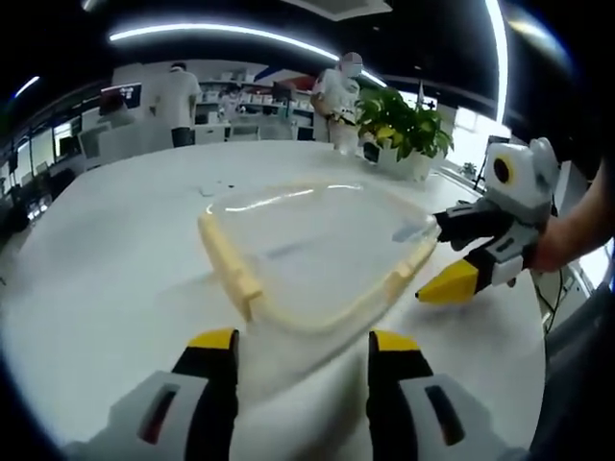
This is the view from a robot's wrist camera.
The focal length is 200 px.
Say the depth of the potted plant at 404,119. (Unit: cm) Roughly is fine. Answer in a sentence. -> I'd estimate 50 centimeters.
What's the distance to point 243,303 from the camera position? (Unit: cm) Roughly is fine. Answer in a sentence. -> I'd estimate 7 centimeters.
Point 239,72 is how far from the camera? (Unit: cm) Roughly is fine. Tell me briefly. -> Maybe 362 centimeters.
checking depth order, point 349,370 or point 158,108 nearer the camera? Answer in a sentence. -> Point 349,370 is nearer the lens.
Who's farther from the camera here, point 265,122 or point 425,160? Answer in a sentence. -> Point 265,122, it's more distant.
what depth is point 362,112 at
(Unit: cm) Roughly is fine. Tell me briefly. -> 59 centimeters from the camera.
dist point 158,108 to the potted plant at 404,119? (Unit: cm) Roughly is fine. Tell me briefly. -> About 233 centimeters apart.
